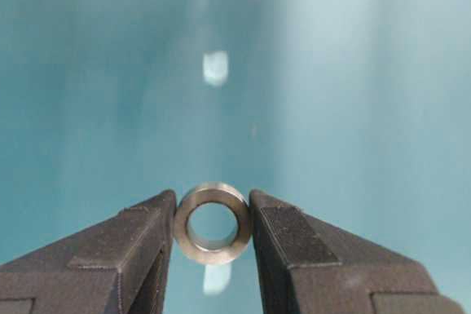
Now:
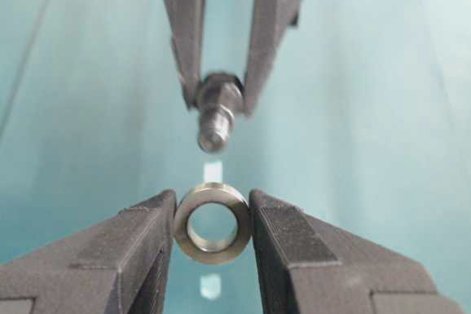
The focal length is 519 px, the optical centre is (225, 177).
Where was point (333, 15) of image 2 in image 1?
out of view
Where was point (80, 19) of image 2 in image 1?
out of view
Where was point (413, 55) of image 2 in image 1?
out of view
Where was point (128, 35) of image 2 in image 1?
out of view
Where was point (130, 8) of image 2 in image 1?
out of view
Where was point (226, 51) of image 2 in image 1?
out of view
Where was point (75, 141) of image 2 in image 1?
out of view
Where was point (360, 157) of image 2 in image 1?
out of view
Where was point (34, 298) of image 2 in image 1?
on the gripper
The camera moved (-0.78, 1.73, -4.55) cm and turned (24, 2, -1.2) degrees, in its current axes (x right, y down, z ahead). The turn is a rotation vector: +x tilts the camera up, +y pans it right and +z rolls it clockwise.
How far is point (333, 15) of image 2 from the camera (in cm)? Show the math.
In image 1: out of view, so can't triangulate
Depth by eye ≈ 42.4 cm
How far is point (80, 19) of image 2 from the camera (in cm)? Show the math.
In image 1: out of view, so can't triangulate
Depth by eye ≈ 39.5 cm
